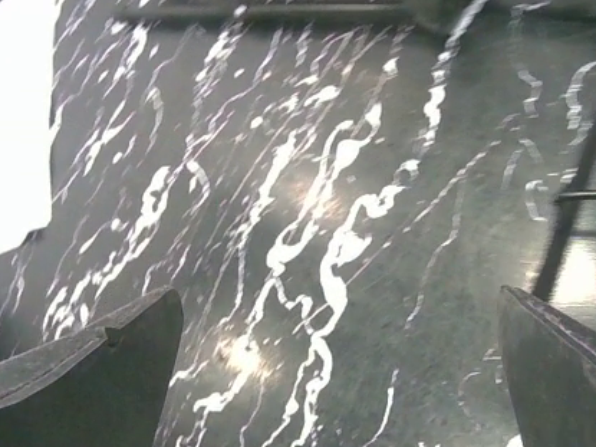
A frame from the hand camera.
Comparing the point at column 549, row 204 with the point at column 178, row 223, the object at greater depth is the point at column 178, row 223.
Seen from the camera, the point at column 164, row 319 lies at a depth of fourteen centimetres.
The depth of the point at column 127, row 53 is fifty centimetres.
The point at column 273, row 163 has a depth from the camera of thirty-eight centimetres.
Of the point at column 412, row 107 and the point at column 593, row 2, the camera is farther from the point at column 412, row 107.
